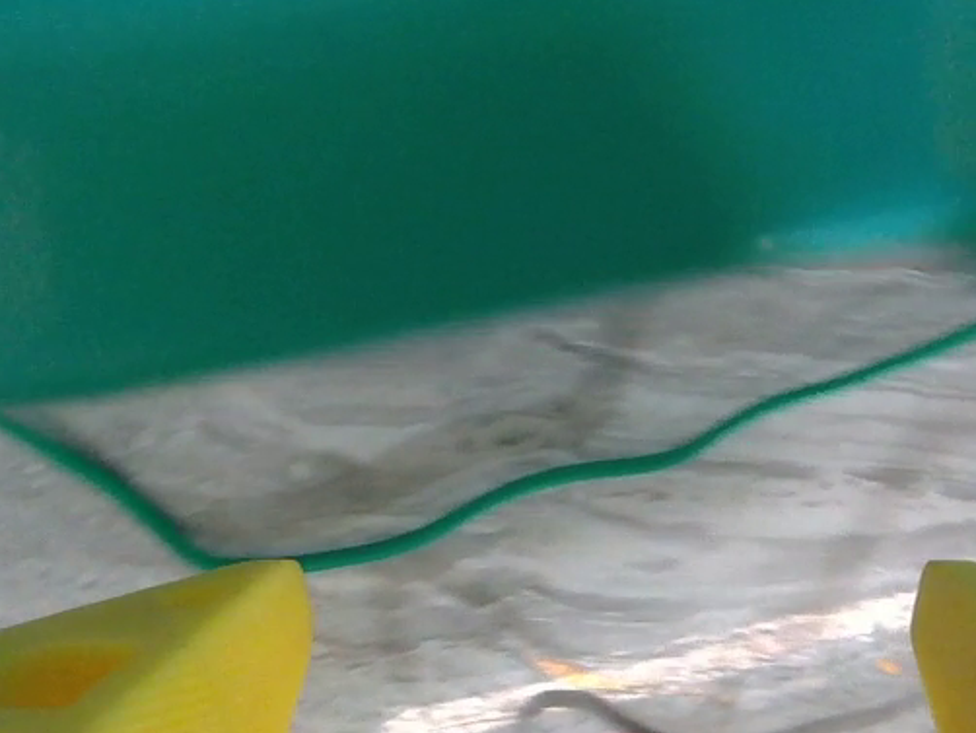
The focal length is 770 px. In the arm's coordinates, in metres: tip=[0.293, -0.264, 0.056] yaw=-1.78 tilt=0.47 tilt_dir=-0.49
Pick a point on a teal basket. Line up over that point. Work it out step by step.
Teal basket: pixel (510, 82)
Where the gripper would land: (579, 523)
Error right in the picture ≈ -0.012 m
Error up in the picture ≈ 0.074 m
Picture right, in the arm's axes = (cos(yaw), sin(yaw)) = (cos(-1.78), sin(-1.78)) = (-0.208, -0.978)
Picture up, in the arm's axes = (-sin(yaw), cos(yaw)) = (0.978, -0.208)
Move = error right × picture right + error up × picture up = -0.012 × (-0.208, -0.978) + 0.074 × (0.978, -0.208) = (0.075, -0.004) m
Goal = tip + move = (0.293, -0.264) + (0.075, -0.004) = (0.368, -0.268) m
Distance to move = √(0.075² + (-0.004)²) = 0.075 m
Already lined up (within 0.02 m)? 0.075 ≥ 0.02, so no
